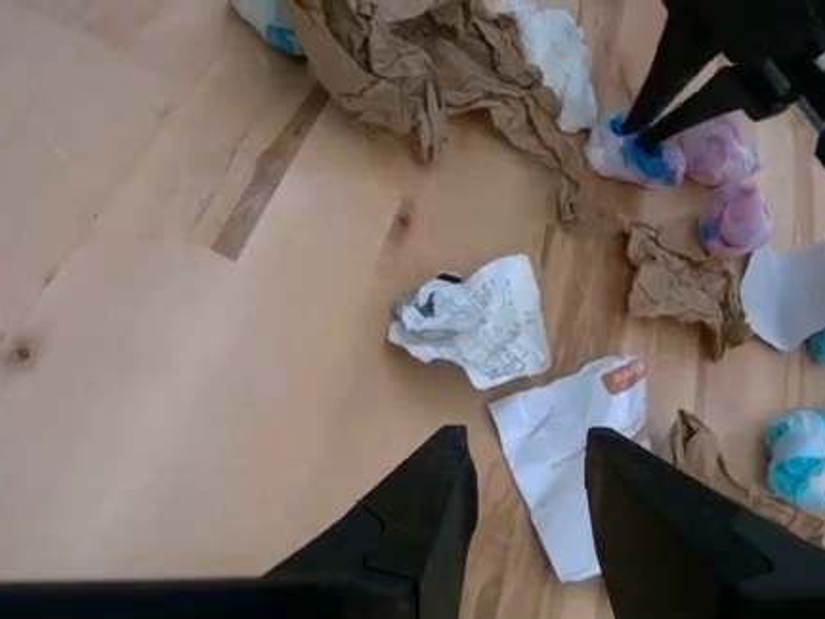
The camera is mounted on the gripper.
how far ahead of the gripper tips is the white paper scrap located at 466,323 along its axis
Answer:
13.6 cm.
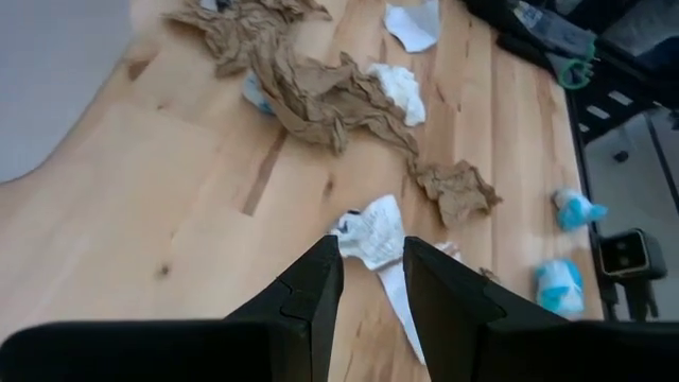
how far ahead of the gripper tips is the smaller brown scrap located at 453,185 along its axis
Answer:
23.3 cm.
